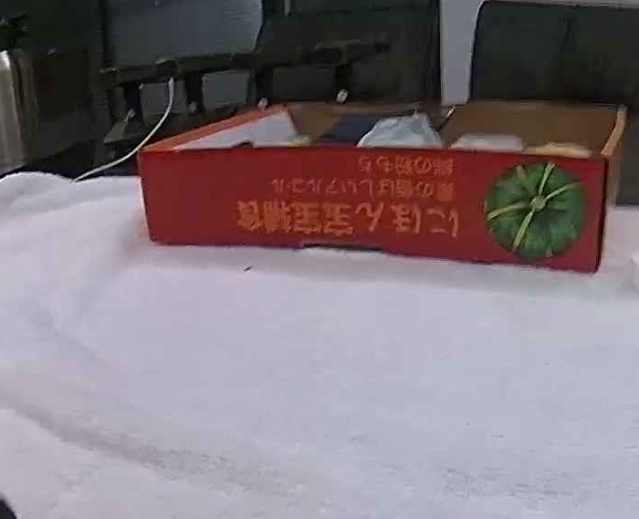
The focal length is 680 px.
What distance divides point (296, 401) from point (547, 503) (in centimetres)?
11.3

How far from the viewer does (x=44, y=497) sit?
0.23 m

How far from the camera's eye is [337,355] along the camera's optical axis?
11.96 inches

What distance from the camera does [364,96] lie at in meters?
1.62

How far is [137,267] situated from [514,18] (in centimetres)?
126.6

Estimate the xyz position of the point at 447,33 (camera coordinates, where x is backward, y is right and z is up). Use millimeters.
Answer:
(-2908, 526, 1029)

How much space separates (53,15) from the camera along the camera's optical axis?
3771 millimetres

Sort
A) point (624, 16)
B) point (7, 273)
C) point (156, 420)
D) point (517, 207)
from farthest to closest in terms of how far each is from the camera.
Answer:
point (624, 16), point (7, 273), point (517, 207), point (156, 420)

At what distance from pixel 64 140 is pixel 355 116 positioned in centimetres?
81.3

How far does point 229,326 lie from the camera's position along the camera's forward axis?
347 mm

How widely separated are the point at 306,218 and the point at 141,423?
19.5 centimetres

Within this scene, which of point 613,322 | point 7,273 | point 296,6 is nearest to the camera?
point 613,322

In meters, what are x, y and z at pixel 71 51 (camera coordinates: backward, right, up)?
(-2.316, -0.937, 0.778)

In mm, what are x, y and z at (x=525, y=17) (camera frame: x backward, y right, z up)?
(-1439, 437, 567)

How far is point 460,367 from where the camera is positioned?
0.28m

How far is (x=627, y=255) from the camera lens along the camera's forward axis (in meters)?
0.38

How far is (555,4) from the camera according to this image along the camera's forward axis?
142.2 centimetres

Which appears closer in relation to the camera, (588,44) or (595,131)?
(595,131)

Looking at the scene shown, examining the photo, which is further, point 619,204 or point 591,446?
point 619,204

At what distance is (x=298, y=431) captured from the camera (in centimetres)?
25.0

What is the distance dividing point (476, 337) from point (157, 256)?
249 mm

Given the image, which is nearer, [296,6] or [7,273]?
[7,273]
